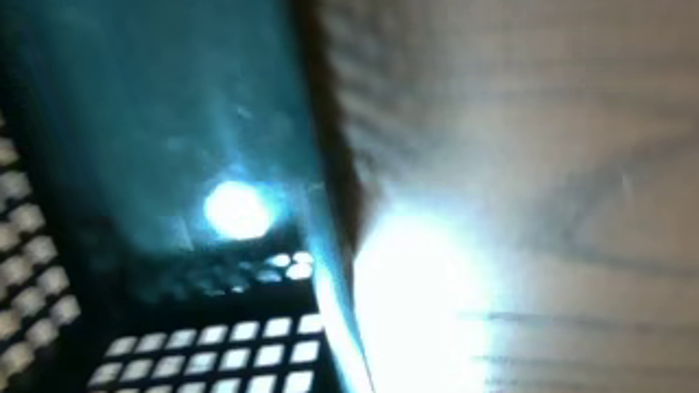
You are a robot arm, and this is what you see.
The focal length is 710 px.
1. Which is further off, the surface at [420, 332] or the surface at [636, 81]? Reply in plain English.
The surface at [420, 332] is the farther one.
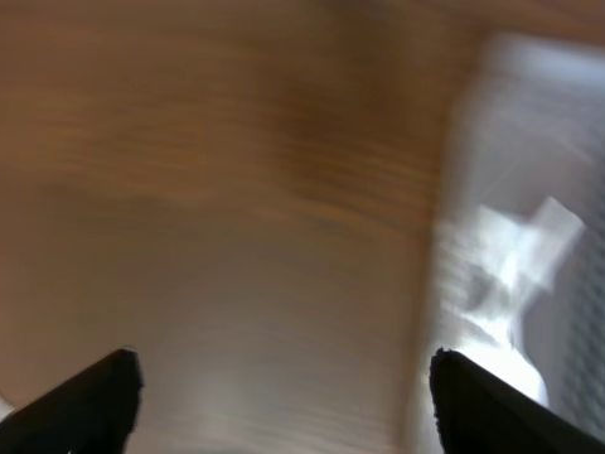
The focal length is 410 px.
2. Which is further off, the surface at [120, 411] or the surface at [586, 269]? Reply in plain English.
The surface at [586, 269] is the farther one.
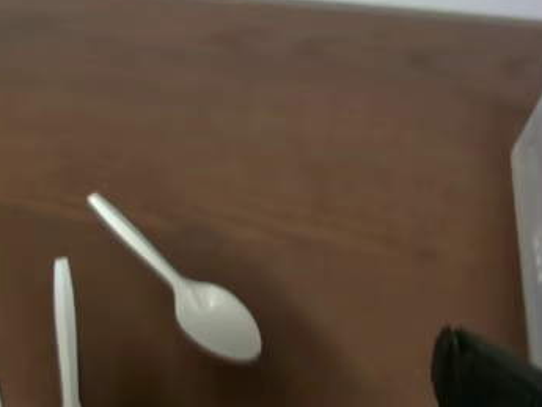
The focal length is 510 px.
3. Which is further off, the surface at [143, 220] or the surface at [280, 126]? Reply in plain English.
The surface at [280, 126] is the farther one.
